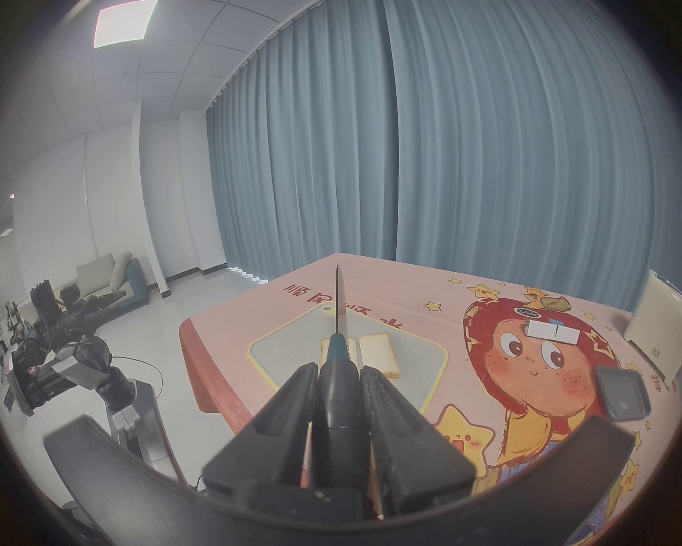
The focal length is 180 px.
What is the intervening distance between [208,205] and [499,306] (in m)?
3.559

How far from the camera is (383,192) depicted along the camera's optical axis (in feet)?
3.256

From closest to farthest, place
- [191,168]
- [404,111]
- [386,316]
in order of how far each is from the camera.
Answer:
[386,316], [404,111], [191,168]

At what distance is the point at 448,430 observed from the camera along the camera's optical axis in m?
0.136

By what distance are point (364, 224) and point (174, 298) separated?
2711 millimetres

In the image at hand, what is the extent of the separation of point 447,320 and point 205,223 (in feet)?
11.381

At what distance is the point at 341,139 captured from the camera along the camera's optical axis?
1053 mm

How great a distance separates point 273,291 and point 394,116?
110.2 cm

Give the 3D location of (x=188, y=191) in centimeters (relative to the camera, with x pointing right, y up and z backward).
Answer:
(-240.2, 129.7, -223.5)

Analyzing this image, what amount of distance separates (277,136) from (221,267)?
8.306 ft

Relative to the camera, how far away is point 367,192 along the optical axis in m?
1.080

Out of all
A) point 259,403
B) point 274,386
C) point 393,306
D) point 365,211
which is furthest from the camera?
point 365,211

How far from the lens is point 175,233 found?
240.8 cm

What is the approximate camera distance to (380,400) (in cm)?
6.0

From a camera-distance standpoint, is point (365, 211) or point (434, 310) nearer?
point (434, 310)

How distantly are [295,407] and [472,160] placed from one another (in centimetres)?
109.8

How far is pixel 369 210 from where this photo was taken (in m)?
1.117

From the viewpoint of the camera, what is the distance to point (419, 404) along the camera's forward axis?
170mm

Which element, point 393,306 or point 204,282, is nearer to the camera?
point 393,306

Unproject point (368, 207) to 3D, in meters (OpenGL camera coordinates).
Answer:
(0.174, 0.413, -1.117)

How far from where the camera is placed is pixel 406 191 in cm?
91.9

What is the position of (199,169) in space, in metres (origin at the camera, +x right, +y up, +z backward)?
(-2.255, 1.667, -2.247)

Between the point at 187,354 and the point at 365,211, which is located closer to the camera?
the point at 187,354
